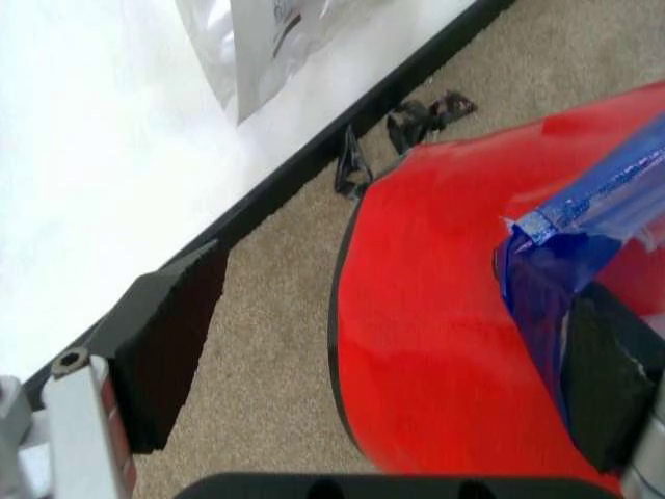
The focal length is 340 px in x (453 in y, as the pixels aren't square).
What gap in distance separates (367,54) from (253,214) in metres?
0.21

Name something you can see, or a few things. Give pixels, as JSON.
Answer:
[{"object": "garbage bag", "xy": [582, 224]}, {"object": "bin", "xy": [436, 312]}]

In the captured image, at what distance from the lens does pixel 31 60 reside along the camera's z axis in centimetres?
22.3

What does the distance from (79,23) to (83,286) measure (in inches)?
8.42

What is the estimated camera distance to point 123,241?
0.35 meters

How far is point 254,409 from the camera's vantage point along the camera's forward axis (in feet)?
1.32

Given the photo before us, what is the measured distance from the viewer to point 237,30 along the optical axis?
8.35 inches

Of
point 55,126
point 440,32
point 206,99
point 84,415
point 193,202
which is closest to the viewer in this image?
point 84,415

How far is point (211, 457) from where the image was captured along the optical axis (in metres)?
0.39

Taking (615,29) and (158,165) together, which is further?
(615,29)

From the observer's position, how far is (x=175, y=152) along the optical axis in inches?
12.62

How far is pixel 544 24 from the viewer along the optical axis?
52.4 cm

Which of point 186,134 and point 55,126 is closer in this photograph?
point 55,126

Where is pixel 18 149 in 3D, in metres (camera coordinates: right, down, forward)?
(-0.232, -0.057, 0.249)

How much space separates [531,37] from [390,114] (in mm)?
242

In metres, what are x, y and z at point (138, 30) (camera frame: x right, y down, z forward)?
(-0.141, -0.121, 0.246)

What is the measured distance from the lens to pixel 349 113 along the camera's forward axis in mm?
450

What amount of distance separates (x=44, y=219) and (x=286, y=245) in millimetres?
252
